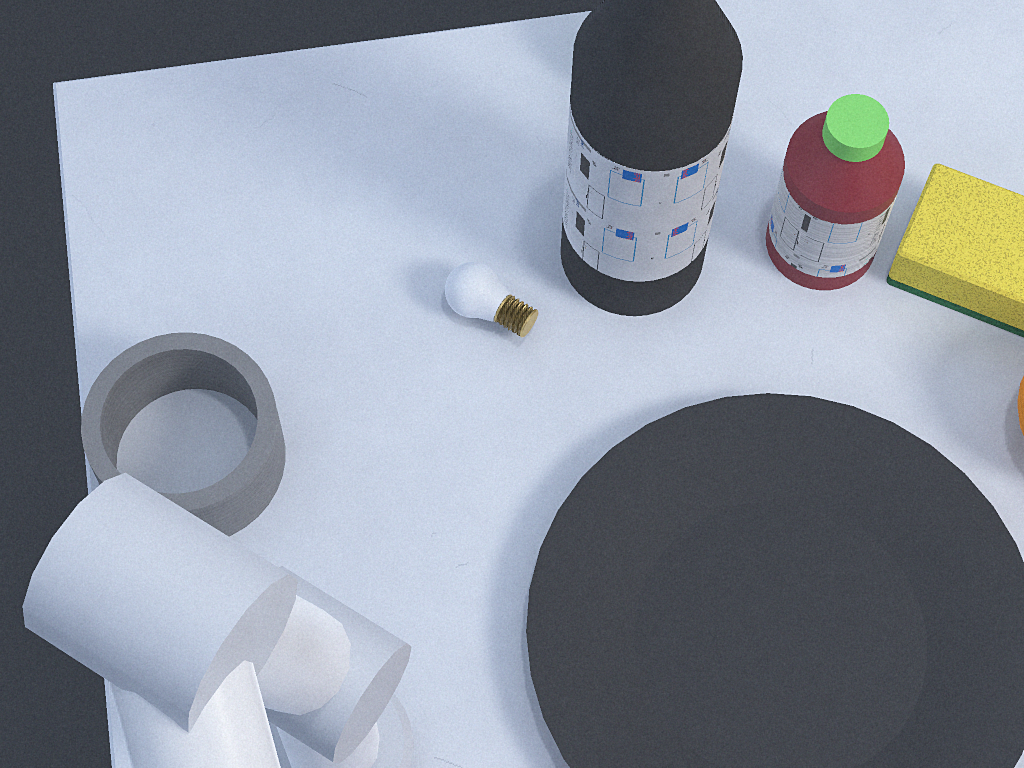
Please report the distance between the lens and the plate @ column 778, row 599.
Approx. 100.7 centimeters

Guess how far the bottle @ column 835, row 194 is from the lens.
Approx. 100.0 centimeters

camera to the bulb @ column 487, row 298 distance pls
Approx. 105.1 centimeters

